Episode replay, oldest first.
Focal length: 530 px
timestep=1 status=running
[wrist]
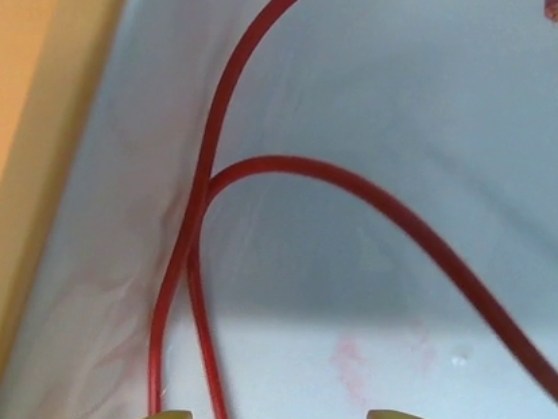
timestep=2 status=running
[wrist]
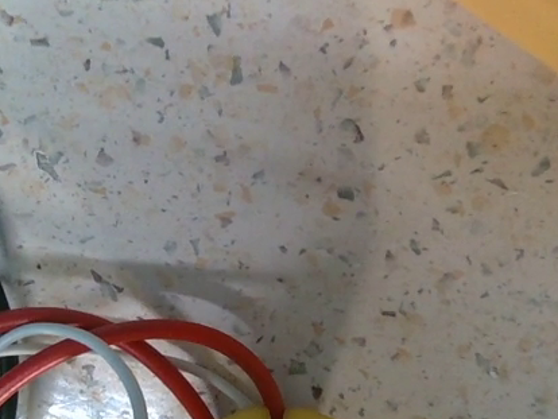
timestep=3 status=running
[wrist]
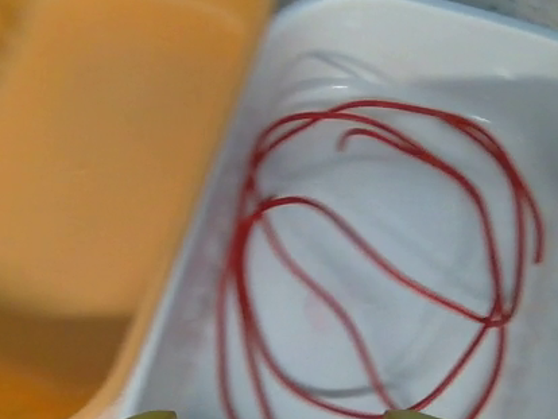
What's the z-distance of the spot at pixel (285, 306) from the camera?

257 millimetres

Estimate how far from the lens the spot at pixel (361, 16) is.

235 millimetres

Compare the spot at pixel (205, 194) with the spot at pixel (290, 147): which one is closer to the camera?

the spot at pixel (205, 194)

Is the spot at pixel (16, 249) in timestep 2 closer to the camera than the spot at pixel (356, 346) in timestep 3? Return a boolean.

true

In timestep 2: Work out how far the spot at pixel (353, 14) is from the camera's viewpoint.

88 millimetres

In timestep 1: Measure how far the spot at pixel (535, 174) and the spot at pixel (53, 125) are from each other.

112 millimetres

